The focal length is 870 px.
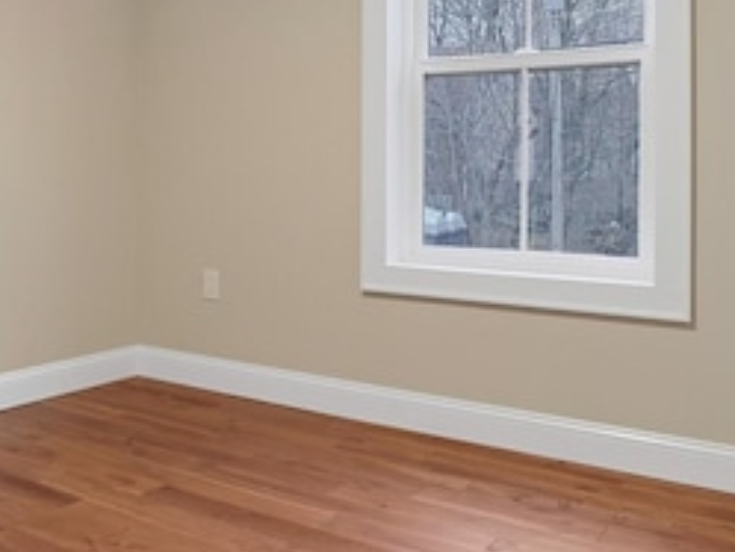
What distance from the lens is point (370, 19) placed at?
136 inches

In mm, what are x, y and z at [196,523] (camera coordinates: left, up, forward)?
(491, -690, 2469)

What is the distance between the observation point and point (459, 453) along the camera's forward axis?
3288 millimetres

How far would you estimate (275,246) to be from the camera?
12.3 ft

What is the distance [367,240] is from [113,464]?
4.34ft

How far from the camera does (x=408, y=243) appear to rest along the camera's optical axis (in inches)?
142

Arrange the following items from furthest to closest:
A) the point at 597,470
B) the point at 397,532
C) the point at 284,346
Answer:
the point at 284,346 → the point at 597,470 → the point at 397,532

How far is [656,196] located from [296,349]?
148 centimetres

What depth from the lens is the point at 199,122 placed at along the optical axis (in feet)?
12.7

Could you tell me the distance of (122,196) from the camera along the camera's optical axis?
13.1 feet

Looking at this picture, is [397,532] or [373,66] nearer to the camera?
[397,532]

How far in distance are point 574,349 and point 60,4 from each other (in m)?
2.47

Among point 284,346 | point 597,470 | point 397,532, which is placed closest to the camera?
point 397,532

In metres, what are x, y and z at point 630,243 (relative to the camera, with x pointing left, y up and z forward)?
(-0.85, 0.13, 3.29)

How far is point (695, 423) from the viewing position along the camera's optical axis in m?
3.12

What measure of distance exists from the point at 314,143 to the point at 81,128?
1.06 m

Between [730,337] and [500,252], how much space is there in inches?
31.3

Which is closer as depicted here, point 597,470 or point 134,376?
point 597,470

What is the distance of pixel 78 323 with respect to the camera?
12.4ft

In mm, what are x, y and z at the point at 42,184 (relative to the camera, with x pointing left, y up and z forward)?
(1395, 388, 3540)

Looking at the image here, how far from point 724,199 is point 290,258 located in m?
1.57

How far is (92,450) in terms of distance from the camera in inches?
118

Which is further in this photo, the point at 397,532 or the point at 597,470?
the point at 597,470
